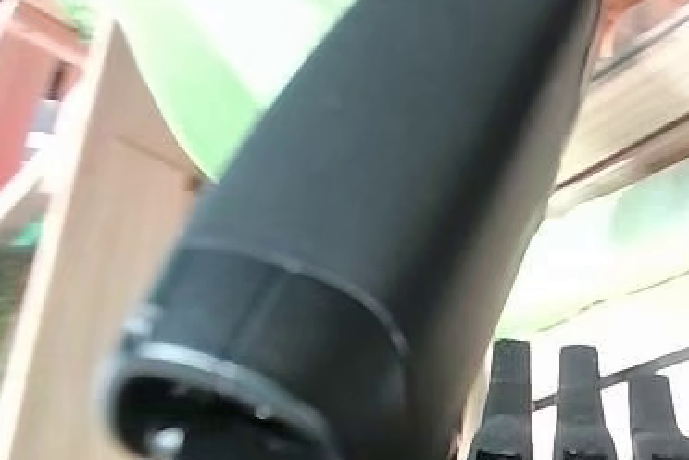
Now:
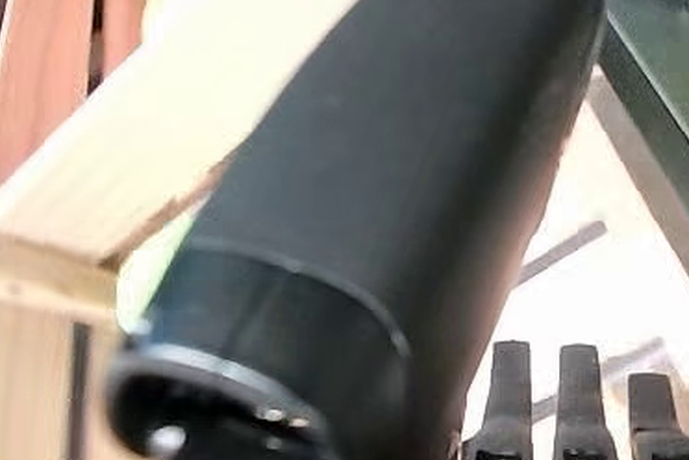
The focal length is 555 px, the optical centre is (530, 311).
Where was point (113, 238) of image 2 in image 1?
hidden
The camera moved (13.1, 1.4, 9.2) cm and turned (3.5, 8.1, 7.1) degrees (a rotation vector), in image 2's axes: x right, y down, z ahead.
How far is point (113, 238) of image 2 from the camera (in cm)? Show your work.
Same point in image 1: hidden, so can't triangulate
Estimated depth ~ 36.0 cm
